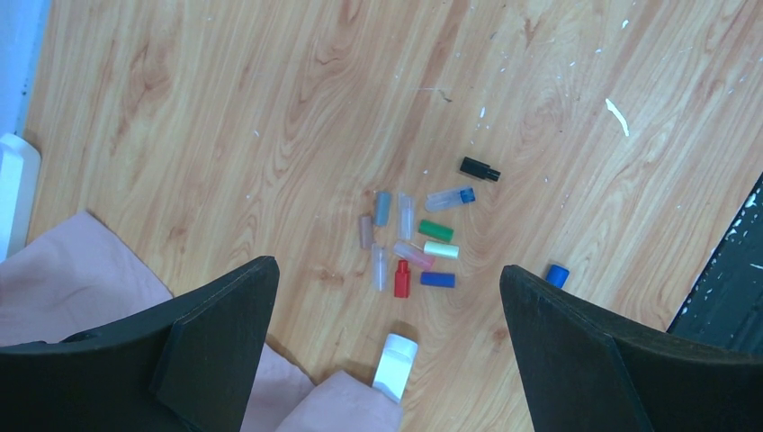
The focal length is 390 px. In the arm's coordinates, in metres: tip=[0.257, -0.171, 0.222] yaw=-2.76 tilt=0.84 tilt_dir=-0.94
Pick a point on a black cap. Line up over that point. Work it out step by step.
Black cap: at (475, 168)
Where the gripper would land: (449, 227)
Offset right in the image ≈ 0.022 m
Offset up in the image ≈ 0.052 m
Image right, in the arm's axes = (cos(yaw), sin(yaw)) = (cos(-2.76), sin(-2.76)) = (-0.928, -0.372)
Image up, in the arm's axes = (-sin(yaw), cos(yaw)) = (0.372, -0.928)
Move = offset right * image right + offset up * image up = 0.022 * (-0.928, -0.372) + 0.052 * (0.372, -0.928) = (-0.001, -0.056) m
New position = tip + move = (0.257, -0.171) + (-0.001, -0.056) = (0.256, -0.227) m
Distance to move = sqrt((-0.001)^2 + (-0.056)^2) = 0.056 m
Lined up to begin with (within 0.02 m)? 0.056 >= 0.02, so no
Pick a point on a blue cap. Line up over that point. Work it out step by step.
Blue cap: at (435, 279)
Where the gripper would land: (449, 227)
Offset right in the image ≈ -0.010 m
Offset up in the image ≈ -0.048 m
Image right, in the arm's axes = (cos(yaw), sin(yaw)) = (cos(-2.76), sin(-2.76)) = (-0.928, -0.372)
Image up, in the arm's axes = (-sin(yaw), cos(yaw)) = (0.372, -0.928)
Move = offset right * image right + offset up * image up = -0.010 * (-0.928, -0.372) + (-0.048) * (0.372, -0.928) = (-0.009, 0.048) m
New position = tip + move = (0.257, -0.171) + (-0.009, 0.048) = (0.248, -0.123) m
Distance to move = sqrt((-0.009)^2 + 0.048^2) = 0.049 m
Lined up to begin with (within 0.02 m)? 0.049 >= 0.02, so no
